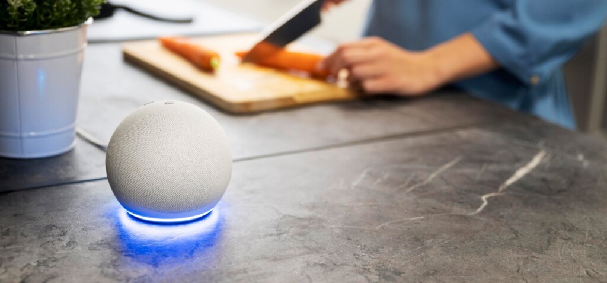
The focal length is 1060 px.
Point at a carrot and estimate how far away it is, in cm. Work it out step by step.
Position in the image: (293, 62)
Opposite edges: (236, 54), (328, 71)
Span in the image = sqrt((328 - 236)**2 + (71 - 54)**2) = 94 px
True span ~ 15.3 cm
Distance = focal length * true span / span in the image = 1060 * 15.3 / 94 = 172.5 cm
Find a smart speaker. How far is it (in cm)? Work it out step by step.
Position in the image: (169, 162)
Opposite edges: (105, 170), (230, 154)
Span in the image = sqrt((230 - 105)**2 + (170 - 154)**2) = 126 px
True span ~ 13.5 cm
Distance = focal length * true span / span in the image = 1060 * 13.5 / 126 = 113.6 cm
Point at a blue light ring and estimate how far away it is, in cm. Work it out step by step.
Position in the image: (169, 219)
Opposite edges: (127, 212), (212, 209)
Span in the image = sqrt((212 - 127)**2 + (212 - 209)**2) = 85 px
True span ~ 9.3 cm
Distance = focal length * true span / span in the image = 1060 * 9.3 / 85 = 116.0 cm
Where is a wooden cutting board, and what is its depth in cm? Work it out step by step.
Position in the image: (233, 76)
Opposite edges: (124, 54), (354, 98)
Span in the image = sqrt((354 - 124)**2 + (98 - 54)**2) = 234 px
True span ~ 36.4 cm
Distance = focal length * true span / span in the image = 1060 * 36.4 / 234 = 164.9 cm
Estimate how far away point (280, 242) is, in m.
1.122
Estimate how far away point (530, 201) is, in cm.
126.0
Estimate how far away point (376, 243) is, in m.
1.131
